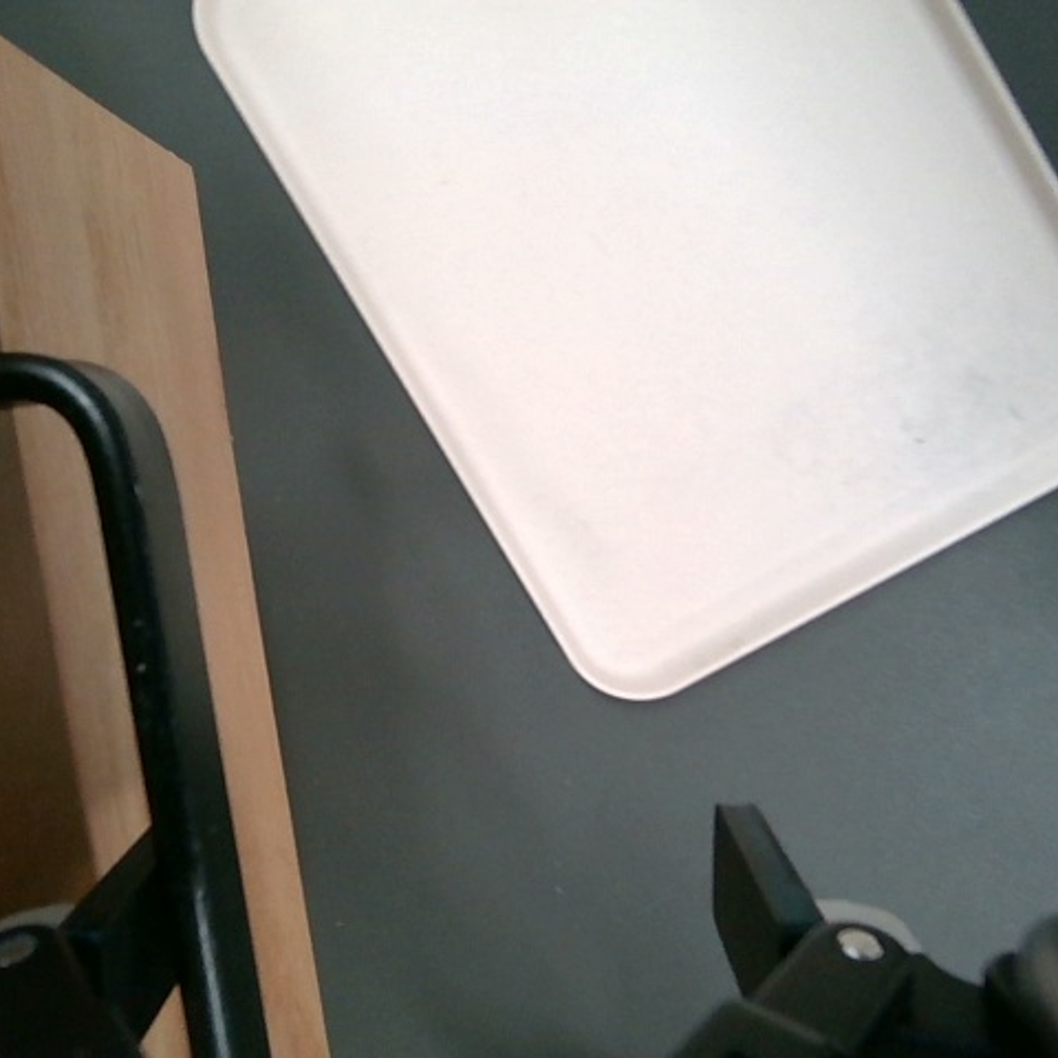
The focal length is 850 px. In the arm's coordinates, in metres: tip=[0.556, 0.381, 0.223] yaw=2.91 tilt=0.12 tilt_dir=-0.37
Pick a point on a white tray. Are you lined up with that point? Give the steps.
White tray: pixel (746, 307)
Spot straight below the gripper: (551, 586)
Gap right in the image ≈ 0.086 m
Gap up in the image ≈ 0.122 m
Image right, in the arm's axes = (cos(yaw), sin(yaw)) = (cos(2.91), sin(2.91)) = (-0.973, 0.230)
Image up, in the arm's axes = (-sin(yaw), cos(yaw)) = (-0.230, -0.973)
Move = gap right × image right + gap up × image up = 0.086 × (-0.973, 0.230) + 0.122 × (-0.230, -0.973) = (-0.112, -0.099) m
Goal = tip + move = (0.556, 0.381) + (-0.112, -0.099) = (0.444, 0.282) m
Distance to move = √((-0.112)² + (-0.099)²) = 0.149 m
Lined up (within 0.02 m)? 0.149 ≥ 0.02, so no
